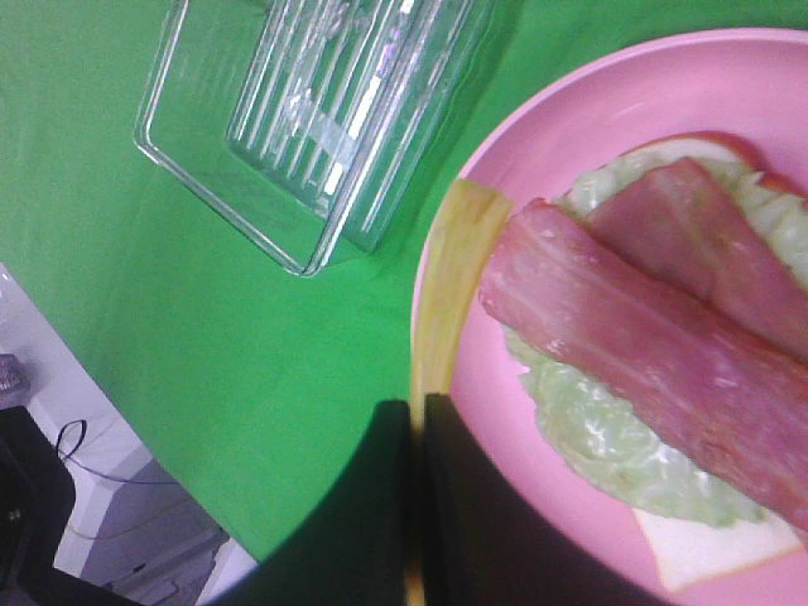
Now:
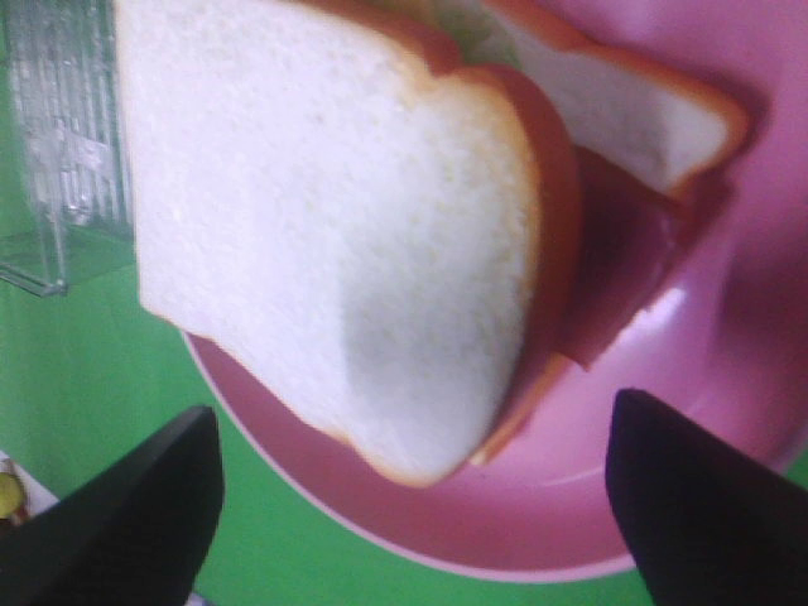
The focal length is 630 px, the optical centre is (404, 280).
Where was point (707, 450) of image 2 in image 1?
on the gripper
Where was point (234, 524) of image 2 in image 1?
[318, 497]
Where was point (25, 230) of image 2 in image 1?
[215, 160]
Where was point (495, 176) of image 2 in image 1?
out of view
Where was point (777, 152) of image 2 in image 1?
out of view
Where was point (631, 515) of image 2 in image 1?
on the gripper
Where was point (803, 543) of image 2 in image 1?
on the gripper
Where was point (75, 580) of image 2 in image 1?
on the gripper
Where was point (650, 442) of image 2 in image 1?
on the gripper
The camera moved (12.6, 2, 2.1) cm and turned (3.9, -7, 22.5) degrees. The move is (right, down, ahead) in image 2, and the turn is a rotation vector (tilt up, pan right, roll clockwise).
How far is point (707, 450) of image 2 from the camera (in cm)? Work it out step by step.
Same point in image 1: it moves with the camera, so can't triangulate
Depth by eye ≈ 9.5 cm
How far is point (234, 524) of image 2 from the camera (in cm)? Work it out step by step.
Same point in image 1: (318, 497)
Lens distortion: small
With the camera's turn undone = (318, 497) rotated by (-3.9, 7, -22.5) degrees = (492, 547)
Disparity in x = 492 - 234 = 258 px
Pixels from centre = 492 - 404 = 88 px
Depth = (focal length * move right - pixels from centre * move ahead) / disparity = (630 * 12.6 - 88 * 2.1) / 258 = (7938 - 184.8) / 258 = 7753.2 / 258 = 30.1 cm
